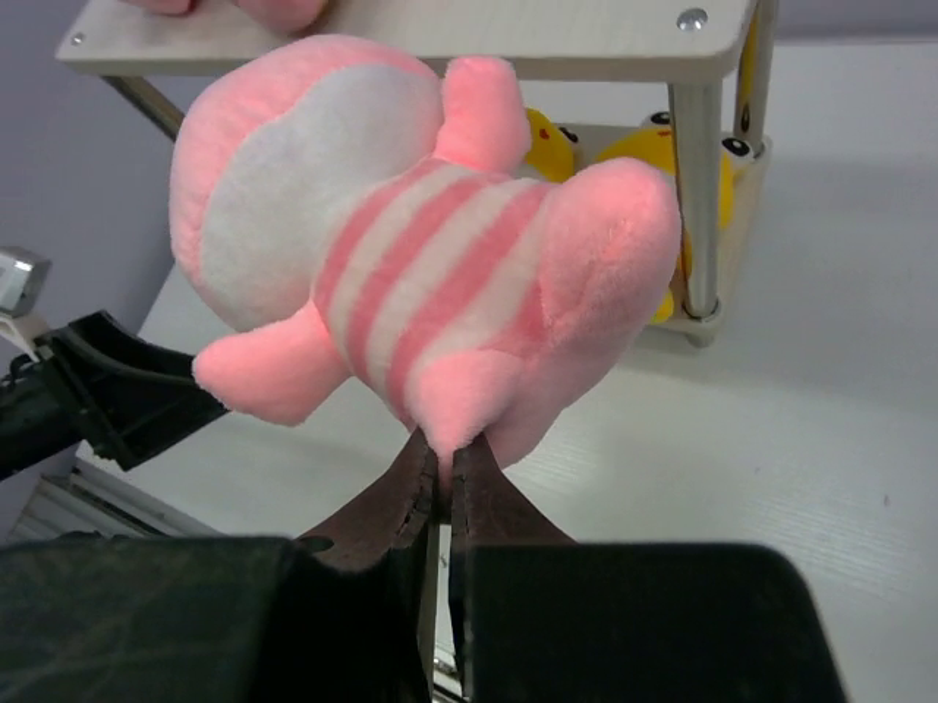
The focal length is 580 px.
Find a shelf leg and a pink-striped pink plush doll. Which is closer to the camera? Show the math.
Shelf leg: at (135, 88), depth ≈ 47.4 cm
Pink-striped pink plush doll: at (356, 227), depth ≈ 15.2 cm
Compare the depths: 15.2 < 47.4
Closer: pink-striped pink plush doll
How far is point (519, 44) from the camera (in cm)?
24.7
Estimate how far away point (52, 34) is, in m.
0.689
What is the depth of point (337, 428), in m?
0.632
